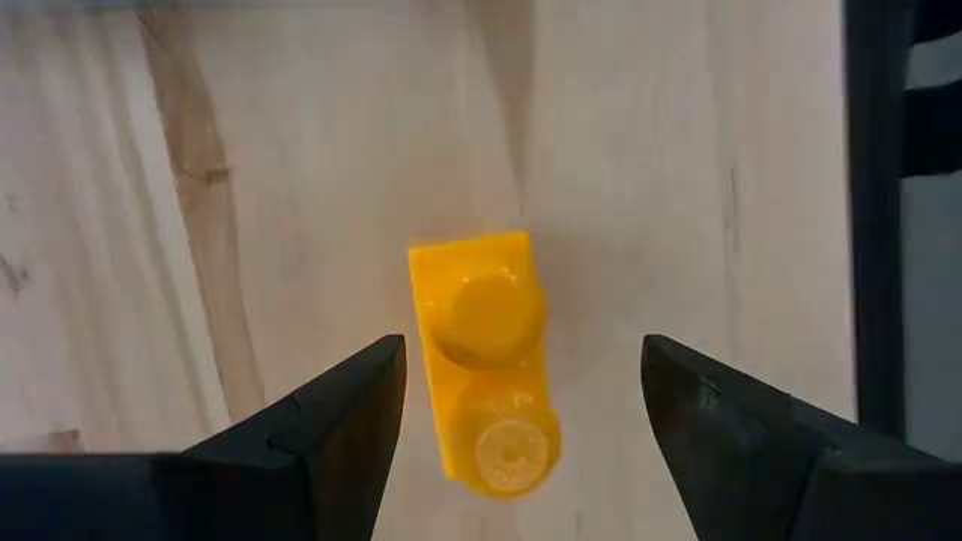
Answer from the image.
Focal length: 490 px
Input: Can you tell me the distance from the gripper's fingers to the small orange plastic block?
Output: 2cm
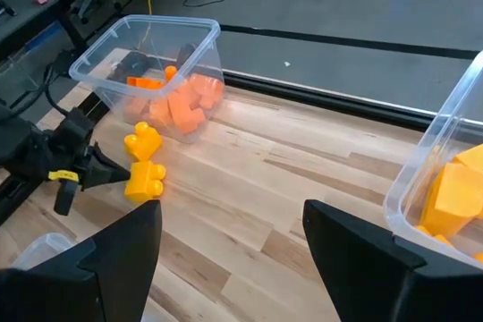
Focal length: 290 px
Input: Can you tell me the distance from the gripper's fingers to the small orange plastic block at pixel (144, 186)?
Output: 39cm
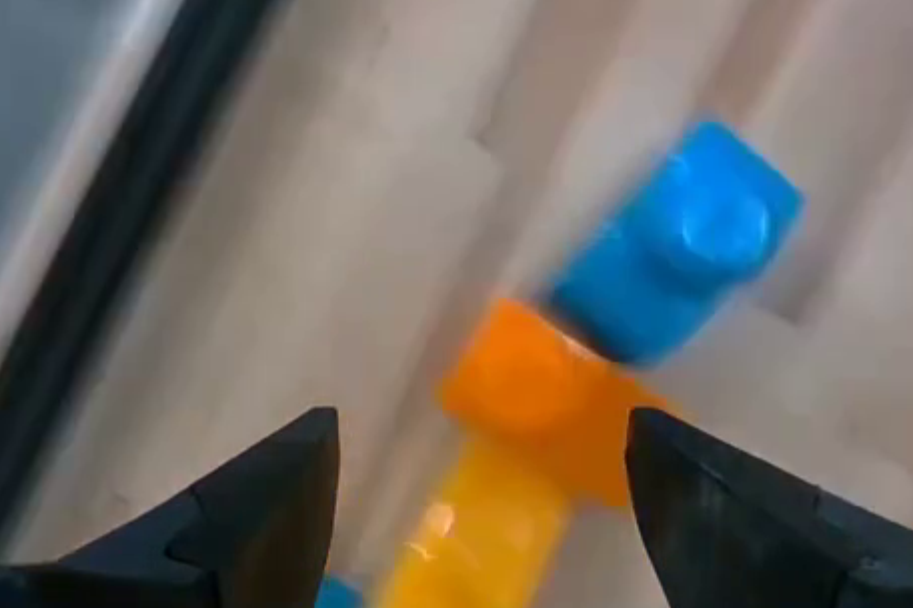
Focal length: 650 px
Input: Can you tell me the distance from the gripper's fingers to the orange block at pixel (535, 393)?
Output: 5cm
